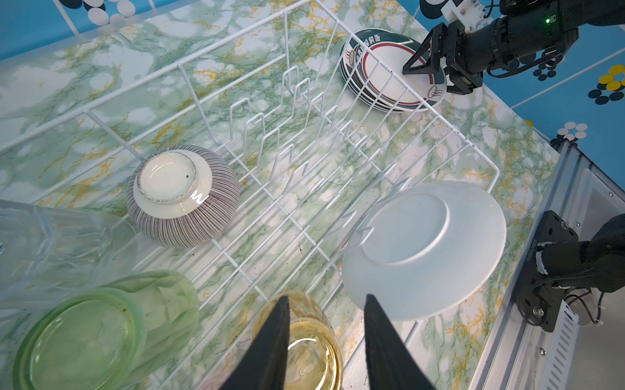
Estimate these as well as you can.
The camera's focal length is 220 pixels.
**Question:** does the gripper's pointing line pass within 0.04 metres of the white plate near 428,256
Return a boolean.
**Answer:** False

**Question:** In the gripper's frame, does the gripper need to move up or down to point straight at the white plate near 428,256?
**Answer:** The gripper should go down.

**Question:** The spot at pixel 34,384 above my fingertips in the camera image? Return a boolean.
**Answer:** False.

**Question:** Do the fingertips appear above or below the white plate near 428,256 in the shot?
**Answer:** In the shot, the fingertips are below the white plate near 428,256.

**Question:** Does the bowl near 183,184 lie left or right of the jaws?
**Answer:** Left, as far as I can tell.

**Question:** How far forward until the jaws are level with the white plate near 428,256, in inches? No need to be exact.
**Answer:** Still 3 inches.

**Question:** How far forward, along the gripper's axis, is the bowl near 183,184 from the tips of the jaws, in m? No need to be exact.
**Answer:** Around 0.13 metres to go.

